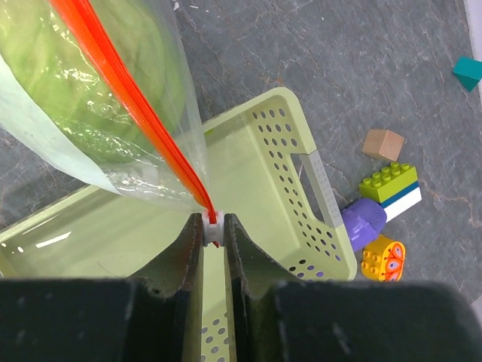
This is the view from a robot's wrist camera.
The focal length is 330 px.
Question: Relative to my fingertips, how far to the side is the wooden cube in centimeters? Answer in a sentence.
Answer: In the left-right direction, the wooden cube is displaced from the claw by 19.4 cm to the right.

Question: Sideways adjustment for the green cabbage in centimeters? Answer in a sentence.
Answer: I need to move sideways to line up with the green cabbage, and the move is 5.5 cm to the left.

Question: Tell me whether the jaws would still fall short of the green cabbage once pushed 4 cm along their axis.
Answer: No

Question: What forward distance along the gripper's axis separates the fingertips from the wooden cube in centimeters? Answer in a sentence.
Answer: Projected onto the approach axis, the distance from the fingertips to the wooden cube comes to 19.3 cm.

